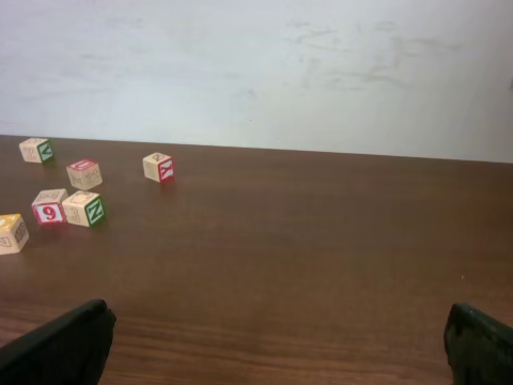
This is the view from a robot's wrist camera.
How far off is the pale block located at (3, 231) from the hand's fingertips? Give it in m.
About 0.377 m
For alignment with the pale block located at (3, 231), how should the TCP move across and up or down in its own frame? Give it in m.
Left 0.280 m, down 0.111 m
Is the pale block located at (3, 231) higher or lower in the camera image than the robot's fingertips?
Higher
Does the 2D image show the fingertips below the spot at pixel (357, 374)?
No
